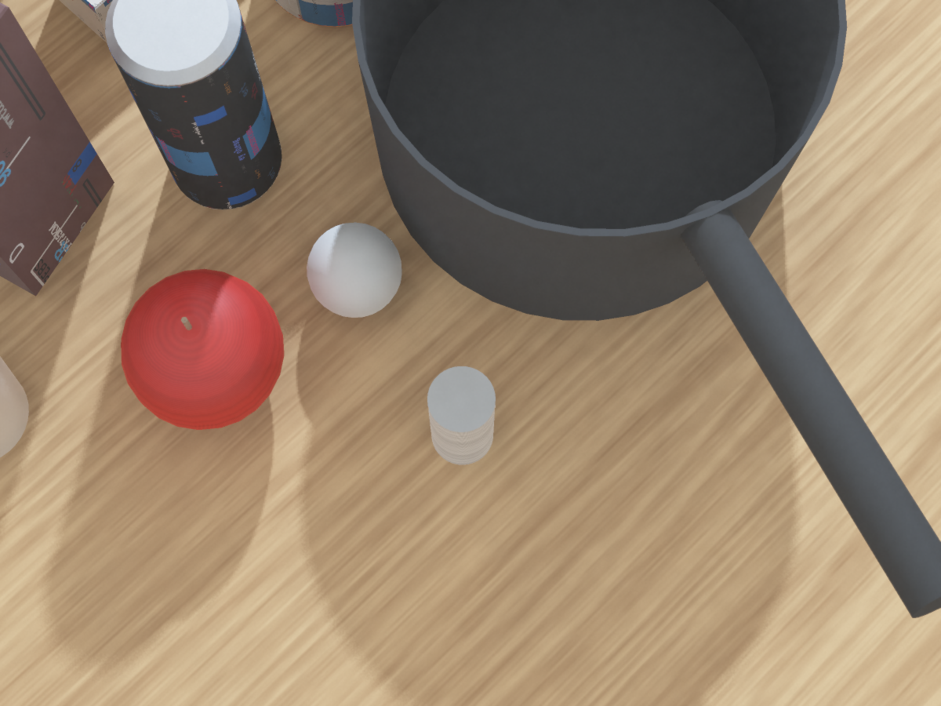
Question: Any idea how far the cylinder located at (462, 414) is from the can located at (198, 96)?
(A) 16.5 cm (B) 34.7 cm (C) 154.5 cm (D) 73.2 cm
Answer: A

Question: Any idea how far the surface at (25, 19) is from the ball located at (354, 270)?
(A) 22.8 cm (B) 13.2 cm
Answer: A

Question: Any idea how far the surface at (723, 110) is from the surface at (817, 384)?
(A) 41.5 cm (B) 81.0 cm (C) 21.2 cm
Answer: C

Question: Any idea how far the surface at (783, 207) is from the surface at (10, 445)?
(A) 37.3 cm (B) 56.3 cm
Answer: A

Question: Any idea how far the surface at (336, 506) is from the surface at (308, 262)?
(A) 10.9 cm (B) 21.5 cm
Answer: A

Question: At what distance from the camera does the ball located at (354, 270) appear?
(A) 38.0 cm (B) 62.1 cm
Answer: B

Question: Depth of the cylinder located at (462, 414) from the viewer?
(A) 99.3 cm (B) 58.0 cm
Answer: B

